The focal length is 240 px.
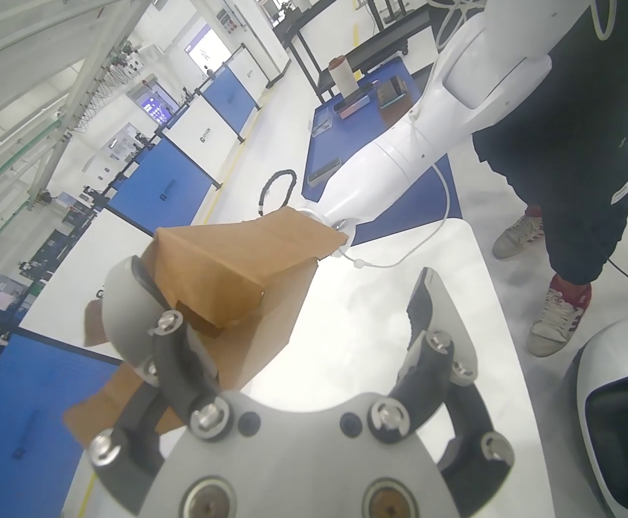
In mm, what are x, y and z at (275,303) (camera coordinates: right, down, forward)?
(-22, 26, 139)

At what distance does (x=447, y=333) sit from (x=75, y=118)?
6.821 m

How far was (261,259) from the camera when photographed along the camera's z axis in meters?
0.142

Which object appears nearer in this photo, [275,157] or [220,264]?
[220,264]

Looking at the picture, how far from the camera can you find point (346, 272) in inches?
26.98

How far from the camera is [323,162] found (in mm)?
806

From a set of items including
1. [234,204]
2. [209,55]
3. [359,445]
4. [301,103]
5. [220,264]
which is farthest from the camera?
[209,55]

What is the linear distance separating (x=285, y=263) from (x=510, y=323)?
1178 millimetres

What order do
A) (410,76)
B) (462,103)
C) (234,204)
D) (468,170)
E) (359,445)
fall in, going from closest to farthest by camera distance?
(359,445)
(462,103)
(410,76)
(468,170)
(234,204)

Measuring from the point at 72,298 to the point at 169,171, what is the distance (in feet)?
6.580

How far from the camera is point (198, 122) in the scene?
3.878 metres

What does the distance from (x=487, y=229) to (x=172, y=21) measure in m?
7.391

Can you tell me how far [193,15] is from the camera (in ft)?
15.538

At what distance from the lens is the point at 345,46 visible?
4447 mm

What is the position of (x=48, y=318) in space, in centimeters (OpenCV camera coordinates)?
(-249.3, 55.7, 197.4)

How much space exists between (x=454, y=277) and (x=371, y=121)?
582 mm

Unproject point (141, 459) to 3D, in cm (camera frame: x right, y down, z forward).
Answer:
(-4.8, 5.6, 6.0)

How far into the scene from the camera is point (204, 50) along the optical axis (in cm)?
506.2

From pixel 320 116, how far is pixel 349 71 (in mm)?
198

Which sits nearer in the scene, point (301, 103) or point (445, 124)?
point (445, 124)

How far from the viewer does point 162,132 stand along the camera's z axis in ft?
10.887

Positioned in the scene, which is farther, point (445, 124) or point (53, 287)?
point (53, 287)

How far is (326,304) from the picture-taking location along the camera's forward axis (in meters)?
0.663
